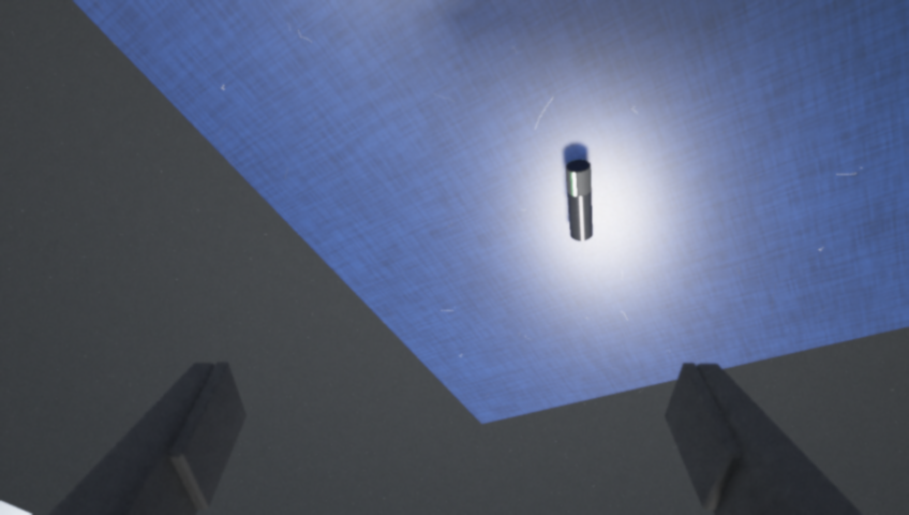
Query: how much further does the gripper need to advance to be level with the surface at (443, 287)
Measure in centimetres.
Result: 22.9 centimetres
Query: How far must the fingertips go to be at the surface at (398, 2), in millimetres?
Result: 212 millimetres
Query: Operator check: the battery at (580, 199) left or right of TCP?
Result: right
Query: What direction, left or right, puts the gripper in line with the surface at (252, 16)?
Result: left
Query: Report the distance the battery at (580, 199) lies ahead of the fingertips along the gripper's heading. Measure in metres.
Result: 0.195 metres
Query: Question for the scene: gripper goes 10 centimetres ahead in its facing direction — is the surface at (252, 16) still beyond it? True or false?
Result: true
